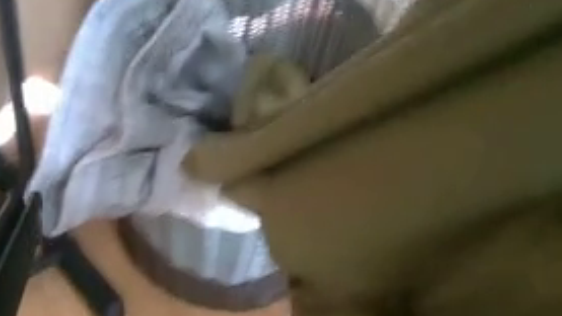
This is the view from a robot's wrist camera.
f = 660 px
- depth of pixel (234, 296)
A. 166.9 centimetres
B. 84.5 centimetres
- B
- Who's farther from the camera here, pixel (218, 80) or pixel (61, 304)?
A. pixel (61, 304)
B. pixel (218, 80)
- A
- Roughly how far is pixel (59, 215) from pixel (7, 47) in the actual scene?
A. 14.2 centimetres
B. 87.9 centimetres
C. 26.1 centimetres
D. 47.9 centimetres
- C
- Which of these two is further from the camera: pixel (55, 292), pixel (7, 47)?
A. pixel (55, 292)
B. pixel (7, 47)
- A
- Estimate the camera's range to pixel (195, 86).
A. 16.7 centimetres
B. 51.4 centimetres
C. 90.2 centimetres
D. 29.3 centimetres
- B
- What's the distance from my viewpoint to pixel (59, 215)?
A. 53.3 centimetres
B. 28.4 centimetres
- A
